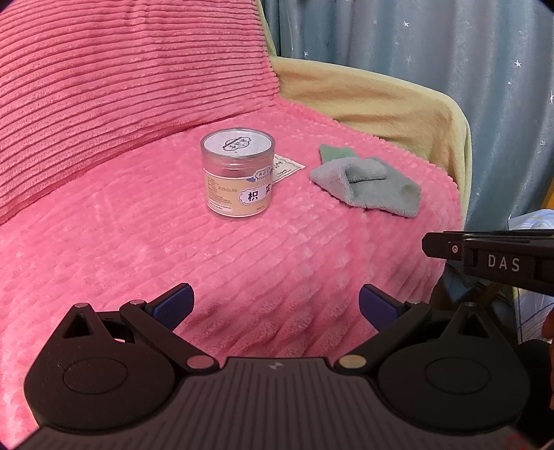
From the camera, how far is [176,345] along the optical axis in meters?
0.067

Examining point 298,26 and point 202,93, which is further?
point 298,26

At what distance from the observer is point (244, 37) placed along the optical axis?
0.574 metres

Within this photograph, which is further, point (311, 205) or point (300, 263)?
point (311, 205)

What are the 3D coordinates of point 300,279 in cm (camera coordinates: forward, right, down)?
(25.1, 2.1, 5.2)

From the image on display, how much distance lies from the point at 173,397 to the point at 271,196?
32.0 cm

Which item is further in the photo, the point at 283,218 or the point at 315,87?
the point at 315,87

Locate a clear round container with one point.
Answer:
[239, 180]

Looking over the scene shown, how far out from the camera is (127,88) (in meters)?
0.390

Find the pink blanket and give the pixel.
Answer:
(139, 249)

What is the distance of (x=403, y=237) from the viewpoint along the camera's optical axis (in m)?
0.315

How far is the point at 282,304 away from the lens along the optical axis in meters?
0.230

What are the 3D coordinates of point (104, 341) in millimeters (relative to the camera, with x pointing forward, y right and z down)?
(60, -53, 35)

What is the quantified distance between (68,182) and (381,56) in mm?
847

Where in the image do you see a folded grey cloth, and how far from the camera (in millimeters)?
(371, 187), 345 millimeters

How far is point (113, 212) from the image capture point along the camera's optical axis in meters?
0.307

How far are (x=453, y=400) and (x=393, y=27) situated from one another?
840 millimetres

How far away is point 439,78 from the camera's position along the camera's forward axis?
534mm

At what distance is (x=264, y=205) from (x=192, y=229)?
0.091 metres

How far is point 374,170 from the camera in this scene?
0.355 m
